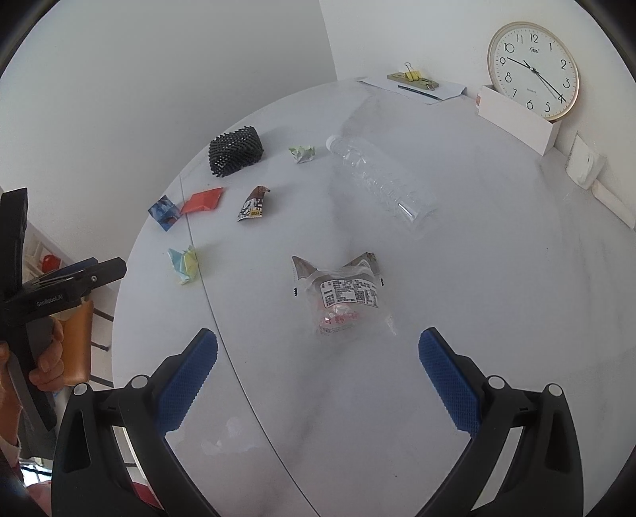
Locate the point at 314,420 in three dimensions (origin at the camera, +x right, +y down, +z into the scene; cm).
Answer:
(-0.3, 15.6, 20.5)

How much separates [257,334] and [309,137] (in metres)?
0.396

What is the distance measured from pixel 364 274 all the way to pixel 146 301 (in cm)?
34.5

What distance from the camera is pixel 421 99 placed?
1.617 feet

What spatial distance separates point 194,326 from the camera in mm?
289

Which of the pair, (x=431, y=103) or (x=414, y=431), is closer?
(x=414, y=431)

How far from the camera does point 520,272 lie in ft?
0.754

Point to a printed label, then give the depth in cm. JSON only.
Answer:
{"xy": [342, 294], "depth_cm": 20.7}

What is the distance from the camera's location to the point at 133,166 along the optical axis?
77.6 centimetres

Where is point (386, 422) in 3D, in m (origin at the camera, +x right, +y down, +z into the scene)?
(0.066, 0.153, 0.191)

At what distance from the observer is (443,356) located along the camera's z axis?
0.084 metres

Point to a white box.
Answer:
[517,119]

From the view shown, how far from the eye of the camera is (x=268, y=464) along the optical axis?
0.185 m

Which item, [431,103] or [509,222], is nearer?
[509,222]

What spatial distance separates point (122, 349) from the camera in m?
0.292

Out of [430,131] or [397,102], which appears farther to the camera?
[397,102]

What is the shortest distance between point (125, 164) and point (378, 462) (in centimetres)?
121.0

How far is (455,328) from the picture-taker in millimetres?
222

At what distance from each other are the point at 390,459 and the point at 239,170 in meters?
0.520

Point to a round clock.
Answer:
(535, 69)
